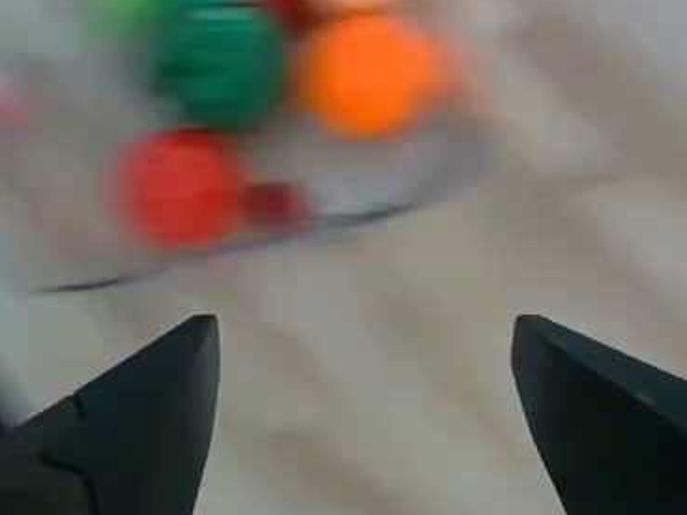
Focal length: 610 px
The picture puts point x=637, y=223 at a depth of 27.1 cm.
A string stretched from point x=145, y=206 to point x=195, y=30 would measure 7.5 cm.
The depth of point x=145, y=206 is 25.4 cm.
